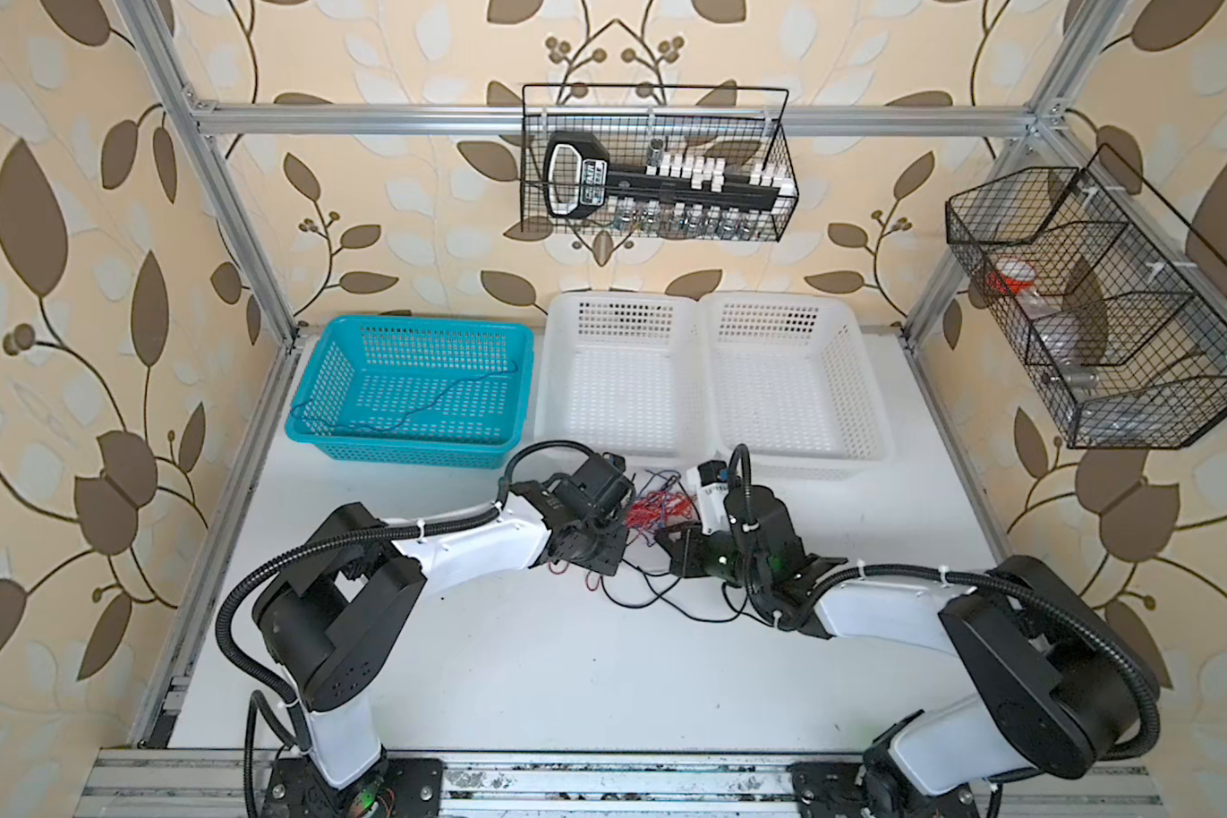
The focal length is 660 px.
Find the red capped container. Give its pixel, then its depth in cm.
(1008, 276), 81.6 cm
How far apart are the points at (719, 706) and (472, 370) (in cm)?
64.5
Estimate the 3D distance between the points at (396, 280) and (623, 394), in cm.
45.1
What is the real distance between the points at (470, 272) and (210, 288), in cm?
41.4
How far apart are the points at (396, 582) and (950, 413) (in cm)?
106.7
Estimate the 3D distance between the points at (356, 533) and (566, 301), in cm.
72.7
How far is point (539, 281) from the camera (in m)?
1.18
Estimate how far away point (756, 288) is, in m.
1.19
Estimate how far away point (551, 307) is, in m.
1.13
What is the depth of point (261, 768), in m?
0.78
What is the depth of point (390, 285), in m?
1.18
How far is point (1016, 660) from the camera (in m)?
0.46
